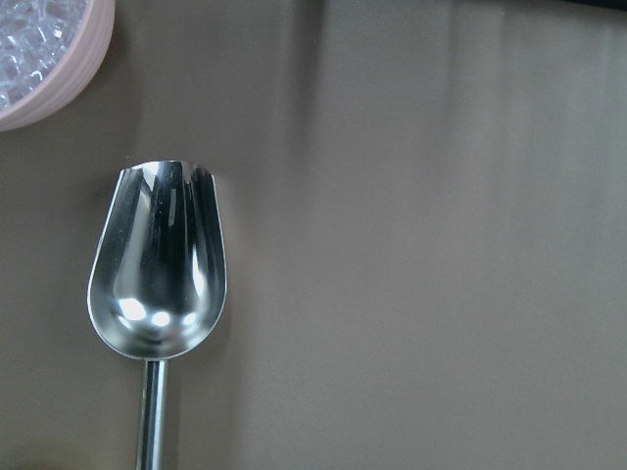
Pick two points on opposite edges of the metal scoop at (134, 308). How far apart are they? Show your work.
Actual span ≈ 9.0 cm
Opposite edges: (87, 297), (212, 328)
Span in the image = √((212 - 87)² + (328 - 297)²) = 129 px
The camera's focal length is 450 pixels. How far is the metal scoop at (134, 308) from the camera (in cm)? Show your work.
Distance from the camera = focal length × actual span / span in the image = 450 × 9.0 / 129 = 31.4 cm
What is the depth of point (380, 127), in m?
0.36
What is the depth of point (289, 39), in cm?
35.7
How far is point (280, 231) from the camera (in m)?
0.36
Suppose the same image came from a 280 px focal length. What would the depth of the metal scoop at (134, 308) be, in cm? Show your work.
Distance from the camera = focal length × actual span / span in the image = 280 × 9.0 / 129 = 19.5 cm
